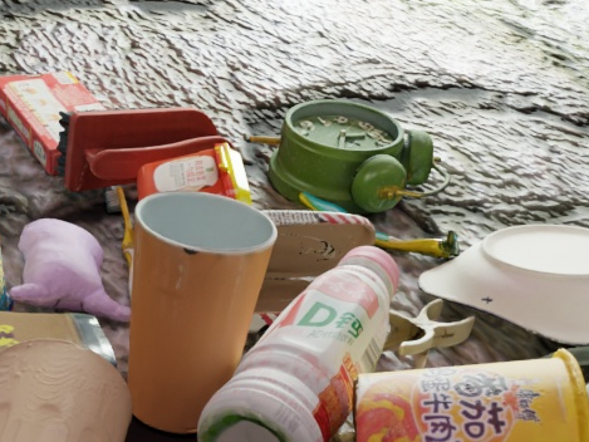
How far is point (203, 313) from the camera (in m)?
0.611
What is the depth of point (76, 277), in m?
0.771
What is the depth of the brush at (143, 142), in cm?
92.7
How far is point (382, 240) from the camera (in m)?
0.884
